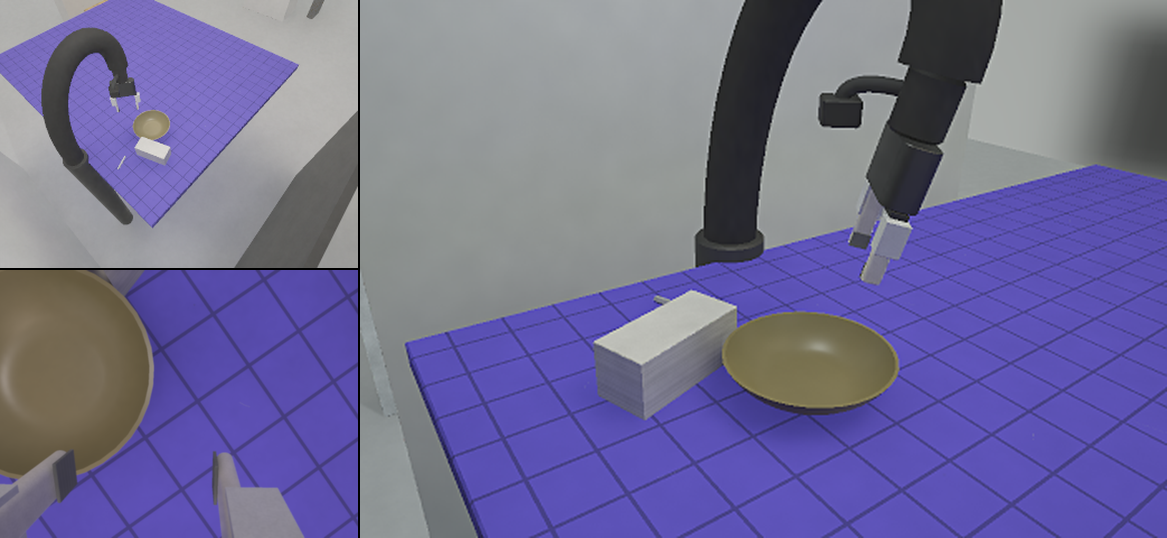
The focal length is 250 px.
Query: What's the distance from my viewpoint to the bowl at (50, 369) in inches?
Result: 8.0
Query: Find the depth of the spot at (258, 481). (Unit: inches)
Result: 7.9
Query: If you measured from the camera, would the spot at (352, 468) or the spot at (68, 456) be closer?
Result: spot at (68, 456)
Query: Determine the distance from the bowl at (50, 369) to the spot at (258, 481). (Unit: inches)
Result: 7.4
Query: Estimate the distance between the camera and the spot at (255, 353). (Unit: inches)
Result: 7.9
